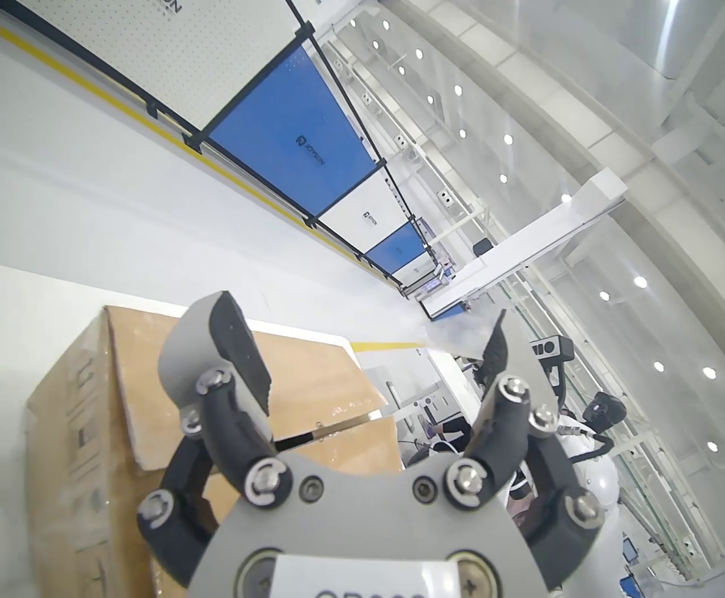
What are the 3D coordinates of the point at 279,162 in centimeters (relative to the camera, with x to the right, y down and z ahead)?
(-81.1, -121.2, 236.1)

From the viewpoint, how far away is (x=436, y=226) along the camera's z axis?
876.3 cm

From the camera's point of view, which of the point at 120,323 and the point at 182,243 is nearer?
the point at 120,323

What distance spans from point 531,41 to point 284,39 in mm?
8906

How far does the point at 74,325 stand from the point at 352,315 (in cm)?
250.1

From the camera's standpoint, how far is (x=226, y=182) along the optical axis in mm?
2107

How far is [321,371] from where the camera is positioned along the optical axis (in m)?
0.327

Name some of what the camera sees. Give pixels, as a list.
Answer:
- box (85,408)

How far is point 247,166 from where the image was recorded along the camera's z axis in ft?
7.409

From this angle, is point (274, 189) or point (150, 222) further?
point (274, 189)

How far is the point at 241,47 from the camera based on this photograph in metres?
1.571

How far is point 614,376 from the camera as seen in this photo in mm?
7237

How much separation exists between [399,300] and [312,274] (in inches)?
126.72

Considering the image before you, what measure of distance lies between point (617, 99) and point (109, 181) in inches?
374.86

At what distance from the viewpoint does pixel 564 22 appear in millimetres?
5749

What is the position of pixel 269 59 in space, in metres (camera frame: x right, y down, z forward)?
(-0.670, -1.574, 1.696)

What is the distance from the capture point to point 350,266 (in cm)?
385.5

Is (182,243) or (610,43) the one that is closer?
(182,243)
